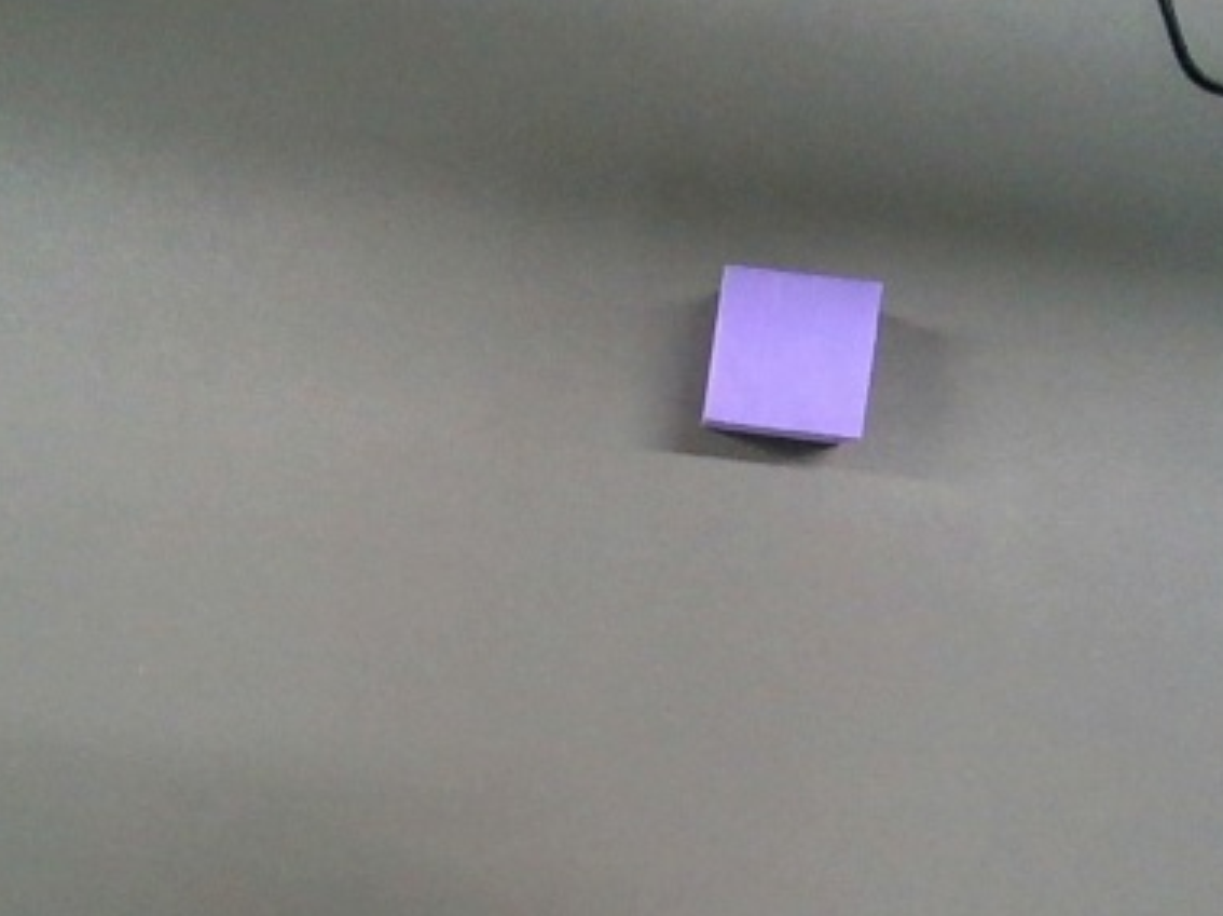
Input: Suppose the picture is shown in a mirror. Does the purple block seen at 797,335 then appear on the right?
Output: No
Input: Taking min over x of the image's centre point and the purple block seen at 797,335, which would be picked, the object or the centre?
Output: The centre
